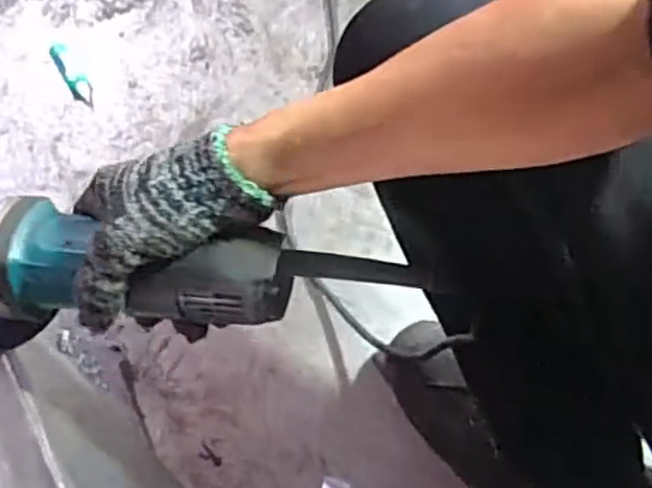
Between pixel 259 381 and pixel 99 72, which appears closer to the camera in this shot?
pixel 259 381

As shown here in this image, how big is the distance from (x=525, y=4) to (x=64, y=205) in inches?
26.31

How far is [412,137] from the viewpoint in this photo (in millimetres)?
442

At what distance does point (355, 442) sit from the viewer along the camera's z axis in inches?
32.55

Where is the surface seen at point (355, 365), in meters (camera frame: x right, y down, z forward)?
(0.031, 0.130, 0.852)

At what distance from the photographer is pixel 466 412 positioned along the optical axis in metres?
0.758

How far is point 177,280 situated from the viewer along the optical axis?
47.5 centimetres

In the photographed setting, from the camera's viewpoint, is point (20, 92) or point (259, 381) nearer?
point (259, 381)

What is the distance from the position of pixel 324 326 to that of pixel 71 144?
390 mm

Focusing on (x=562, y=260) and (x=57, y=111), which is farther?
(x=57, y=111)

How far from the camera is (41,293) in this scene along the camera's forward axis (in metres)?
0.516

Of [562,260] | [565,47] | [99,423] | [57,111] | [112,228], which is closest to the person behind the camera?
[565,47]

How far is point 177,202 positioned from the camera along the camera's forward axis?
46.2 centimetres

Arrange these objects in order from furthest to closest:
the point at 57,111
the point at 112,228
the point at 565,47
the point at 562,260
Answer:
the point at 57,111 > the point at 562,260 > the point at 112,228 > the point at 565,47

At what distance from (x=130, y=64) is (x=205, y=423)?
0.468m

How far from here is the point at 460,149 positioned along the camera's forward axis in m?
0.446

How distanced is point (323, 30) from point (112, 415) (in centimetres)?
53.9

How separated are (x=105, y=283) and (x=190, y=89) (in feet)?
1.827

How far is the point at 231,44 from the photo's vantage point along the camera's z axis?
3.316 feet

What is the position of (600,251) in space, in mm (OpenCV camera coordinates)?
(168, 4, 495)

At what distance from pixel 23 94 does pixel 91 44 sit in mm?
108

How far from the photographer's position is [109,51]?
1.006 m

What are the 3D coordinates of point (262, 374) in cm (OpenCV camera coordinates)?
(-6.9, 13.9, 85.0)
